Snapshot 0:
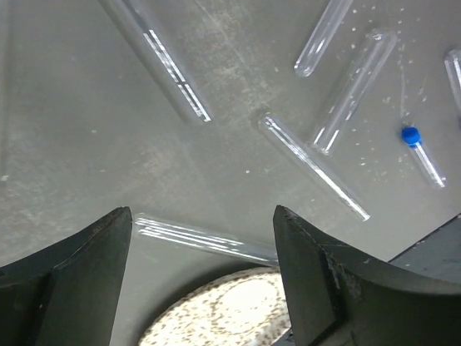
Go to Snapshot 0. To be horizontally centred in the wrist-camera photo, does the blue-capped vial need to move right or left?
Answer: left
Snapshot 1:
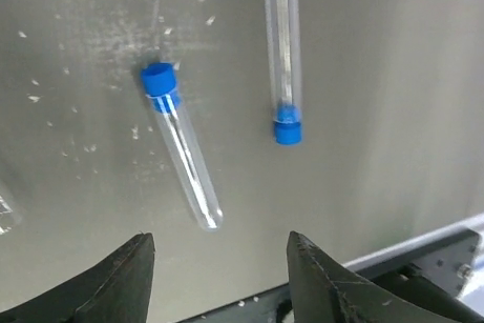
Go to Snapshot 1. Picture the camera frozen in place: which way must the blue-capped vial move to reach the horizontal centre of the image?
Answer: right
